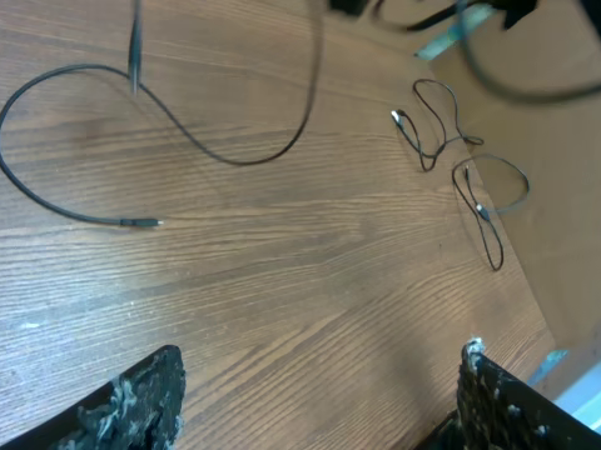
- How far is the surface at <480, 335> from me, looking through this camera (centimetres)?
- about 74.1 centimetres
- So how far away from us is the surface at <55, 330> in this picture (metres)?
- about 0.348 metres
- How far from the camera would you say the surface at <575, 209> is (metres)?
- about 0.872 metres
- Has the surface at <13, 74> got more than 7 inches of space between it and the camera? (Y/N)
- Y
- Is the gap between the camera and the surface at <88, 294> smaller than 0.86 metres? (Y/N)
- Y
